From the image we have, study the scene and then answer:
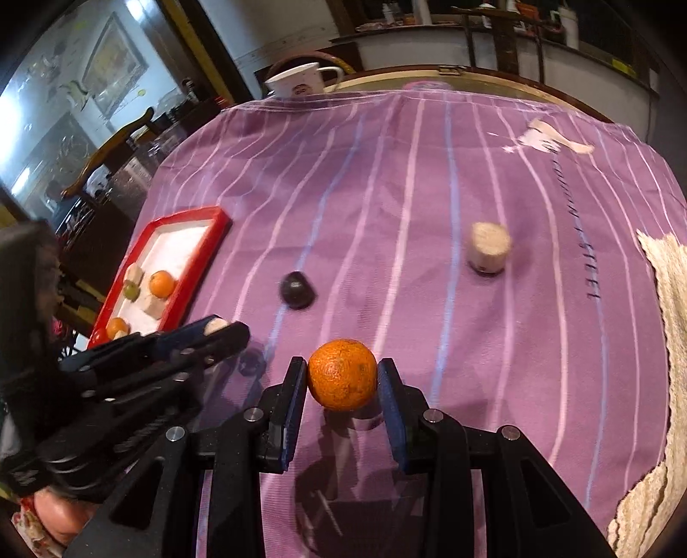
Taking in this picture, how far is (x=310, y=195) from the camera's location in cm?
26.8

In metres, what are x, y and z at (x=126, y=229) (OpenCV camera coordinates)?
(-0.680, -0.213, 0.620)

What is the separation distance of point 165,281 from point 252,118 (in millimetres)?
348

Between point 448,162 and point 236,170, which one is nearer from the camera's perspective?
point 448,162

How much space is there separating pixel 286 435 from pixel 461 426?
2.13 inches

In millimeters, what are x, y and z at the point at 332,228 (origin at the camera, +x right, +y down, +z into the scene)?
(-7, -62, 233)

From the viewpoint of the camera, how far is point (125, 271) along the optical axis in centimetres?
31.6

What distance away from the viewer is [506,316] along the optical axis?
149 mm

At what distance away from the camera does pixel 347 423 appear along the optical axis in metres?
0.149

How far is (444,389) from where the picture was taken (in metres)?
0.142

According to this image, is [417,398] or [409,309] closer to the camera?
[417,398]

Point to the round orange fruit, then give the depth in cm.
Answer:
(342, 374), 11.0 cm

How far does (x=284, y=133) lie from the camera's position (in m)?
0.400

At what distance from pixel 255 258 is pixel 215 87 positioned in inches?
67.36

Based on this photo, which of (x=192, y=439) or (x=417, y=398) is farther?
(x=417, y=398)

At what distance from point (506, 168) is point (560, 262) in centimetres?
12.1

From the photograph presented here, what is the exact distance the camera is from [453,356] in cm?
15.0

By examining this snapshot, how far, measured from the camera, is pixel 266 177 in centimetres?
32.3
